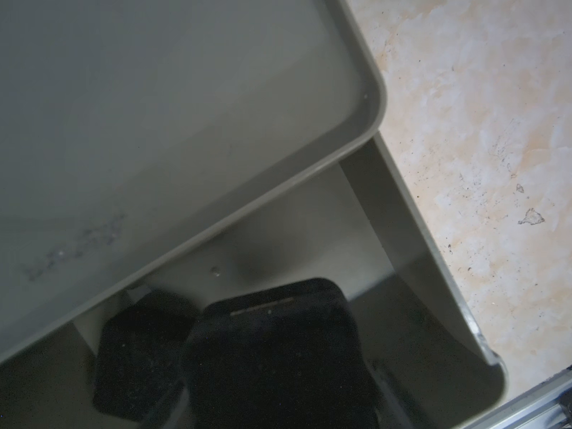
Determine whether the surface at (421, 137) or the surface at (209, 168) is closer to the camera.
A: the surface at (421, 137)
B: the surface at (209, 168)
B
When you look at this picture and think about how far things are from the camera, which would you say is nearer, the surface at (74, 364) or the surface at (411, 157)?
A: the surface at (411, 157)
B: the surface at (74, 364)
B
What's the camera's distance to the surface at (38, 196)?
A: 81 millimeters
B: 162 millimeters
A
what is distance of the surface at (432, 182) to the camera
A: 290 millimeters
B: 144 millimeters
A
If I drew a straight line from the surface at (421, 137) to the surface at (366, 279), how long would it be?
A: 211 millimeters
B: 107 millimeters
A
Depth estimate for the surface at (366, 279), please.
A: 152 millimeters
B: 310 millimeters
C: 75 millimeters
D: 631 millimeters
A
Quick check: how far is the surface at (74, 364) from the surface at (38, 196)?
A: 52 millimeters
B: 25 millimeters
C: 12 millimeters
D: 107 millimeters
D
